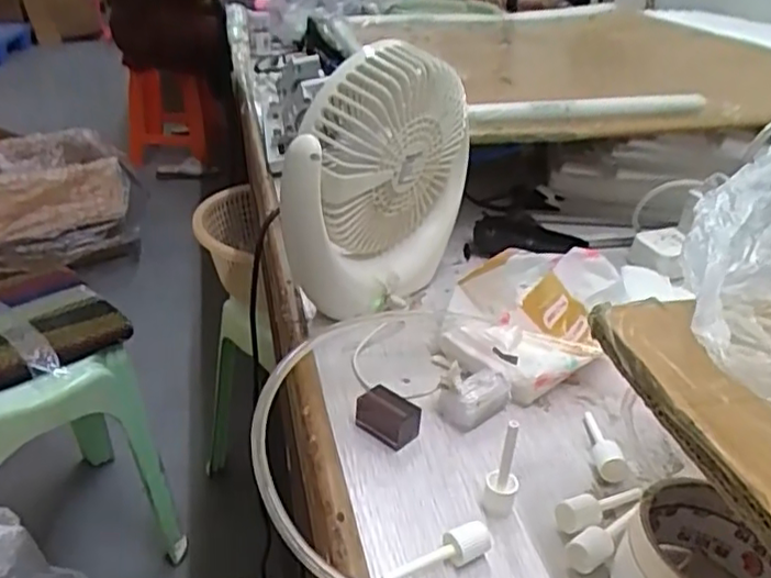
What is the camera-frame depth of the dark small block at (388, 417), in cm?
47.1
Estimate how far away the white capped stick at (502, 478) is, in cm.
40.1
